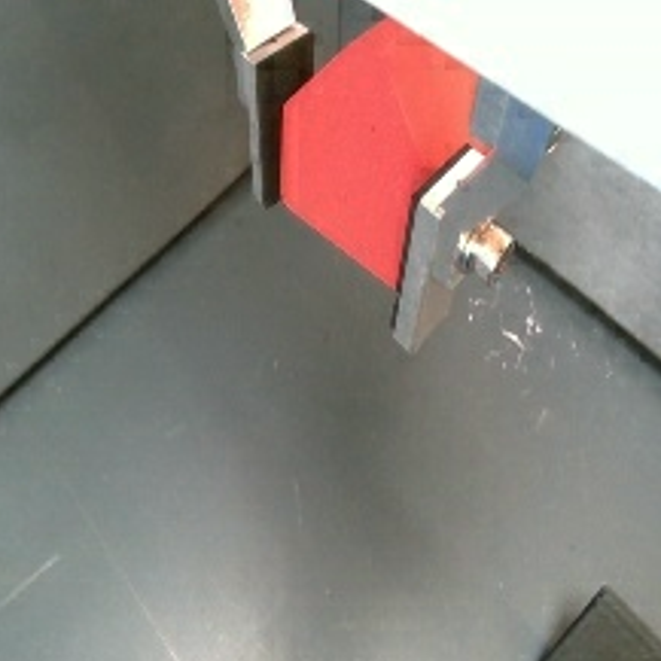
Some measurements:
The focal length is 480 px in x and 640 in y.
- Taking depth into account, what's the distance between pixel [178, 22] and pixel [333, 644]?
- 0.257 metres.
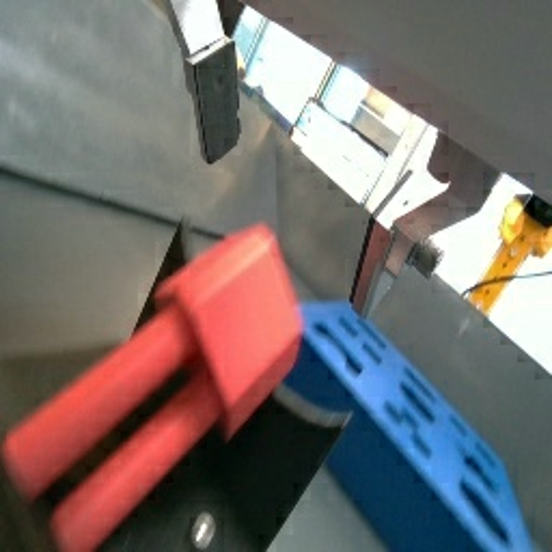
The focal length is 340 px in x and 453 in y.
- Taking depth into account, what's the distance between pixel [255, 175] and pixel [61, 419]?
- 0.519 metres.
